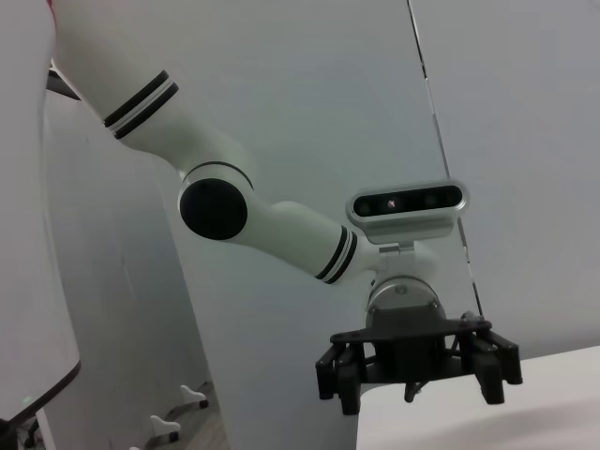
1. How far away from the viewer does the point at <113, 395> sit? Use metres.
2.536 metres
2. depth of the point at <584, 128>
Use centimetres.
72.4 centimetres
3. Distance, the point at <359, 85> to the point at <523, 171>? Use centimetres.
24.1 centimetres
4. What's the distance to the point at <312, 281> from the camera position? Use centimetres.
79.2 centimetres
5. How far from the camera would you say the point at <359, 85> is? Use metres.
0.757 metres
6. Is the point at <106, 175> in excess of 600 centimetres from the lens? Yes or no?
no
